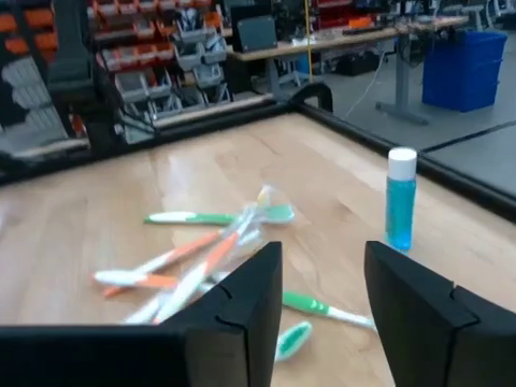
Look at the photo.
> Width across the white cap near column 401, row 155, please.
2.1 cm wide.
